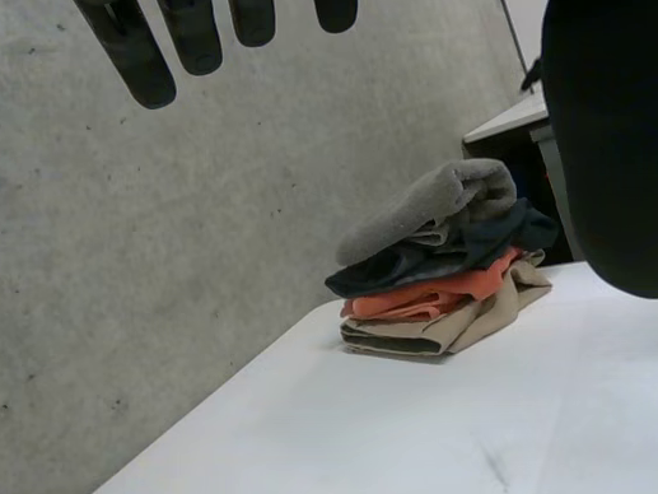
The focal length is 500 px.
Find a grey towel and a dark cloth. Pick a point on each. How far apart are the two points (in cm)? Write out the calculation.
Grey towel: at (476, 186), depth ≈ 61.0 cm
Dark cloth: at (479, 243), depth ≈ 59.1 cm
Difference in the image plane ≈ 6.9 cm
Depth difference = 61.0 − 59.1 = 1.9 cm
Straight-line distance = √(difference in the image plane² + depth difference²) = √(6.9² + 1.9²) = 7.2 cm
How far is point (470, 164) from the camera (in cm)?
59.3
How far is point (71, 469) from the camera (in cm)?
61.3
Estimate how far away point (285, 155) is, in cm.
103.9
